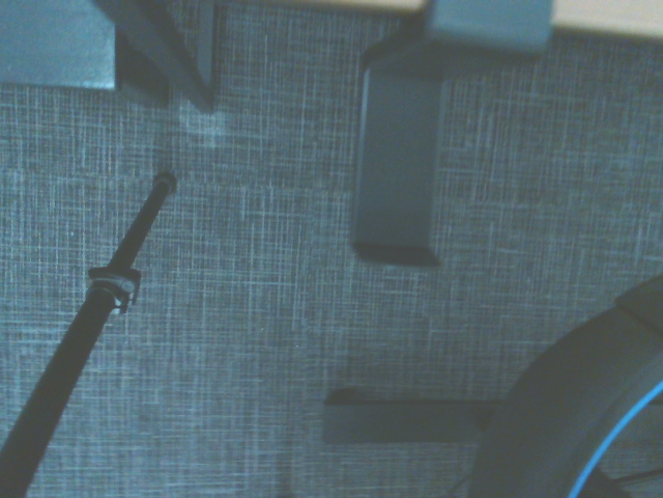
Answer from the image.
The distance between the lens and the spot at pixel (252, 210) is 447 mm.
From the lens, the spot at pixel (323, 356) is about 475 mm away.
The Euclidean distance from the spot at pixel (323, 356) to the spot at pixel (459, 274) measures 121 mm.
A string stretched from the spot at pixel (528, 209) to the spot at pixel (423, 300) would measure 106 mm.
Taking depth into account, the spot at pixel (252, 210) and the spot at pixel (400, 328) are 145 mm apart.
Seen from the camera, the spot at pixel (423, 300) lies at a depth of 479 mm.
